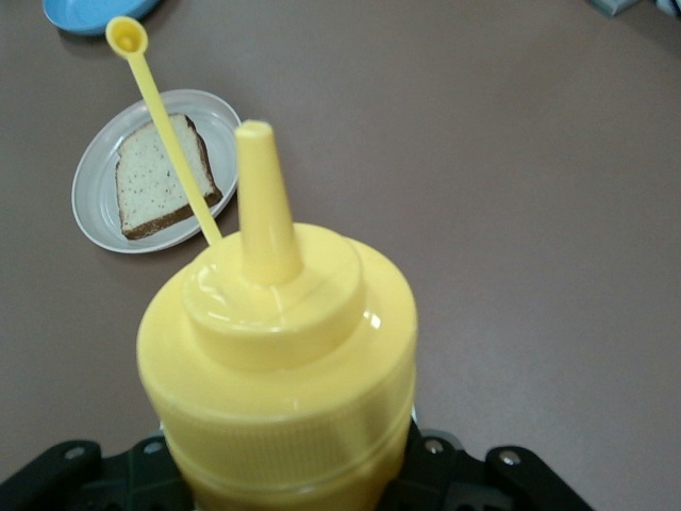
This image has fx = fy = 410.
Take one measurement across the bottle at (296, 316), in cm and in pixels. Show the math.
Physical size ~ 5.4 cm
Edge pixels: (144, 316), (415, 316)
Size in pixels = 415 - 144 = 271 px
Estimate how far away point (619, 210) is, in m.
0.339
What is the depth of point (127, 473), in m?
0.102
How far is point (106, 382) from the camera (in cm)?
37.1
